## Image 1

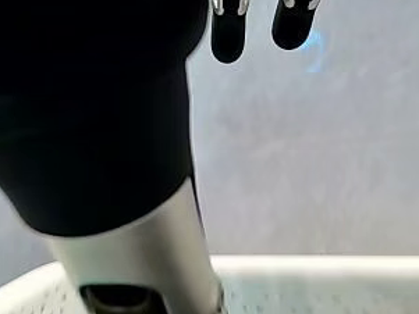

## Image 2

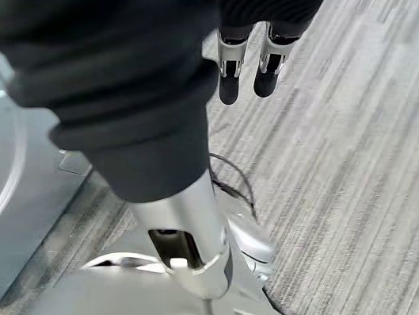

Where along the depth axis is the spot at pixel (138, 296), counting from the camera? 17.7cm.
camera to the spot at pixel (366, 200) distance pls 59.0cm.
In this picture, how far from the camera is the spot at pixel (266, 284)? 56.9cm.
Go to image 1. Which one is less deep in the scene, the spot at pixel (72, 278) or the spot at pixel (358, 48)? The spot at pixel (72, 278).
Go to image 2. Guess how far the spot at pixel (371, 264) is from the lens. 56.3cm.
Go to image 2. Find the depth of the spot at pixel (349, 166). 60.6cm.
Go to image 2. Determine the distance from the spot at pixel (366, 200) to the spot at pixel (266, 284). 30.2cm.
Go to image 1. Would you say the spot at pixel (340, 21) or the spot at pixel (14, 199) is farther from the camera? The spot at pixel (340, 21).
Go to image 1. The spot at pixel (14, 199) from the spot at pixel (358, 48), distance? 45.5cm.
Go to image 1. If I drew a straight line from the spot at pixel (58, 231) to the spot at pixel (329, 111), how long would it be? 43.6cm.
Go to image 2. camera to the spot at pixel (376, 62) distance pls 65.0cm.
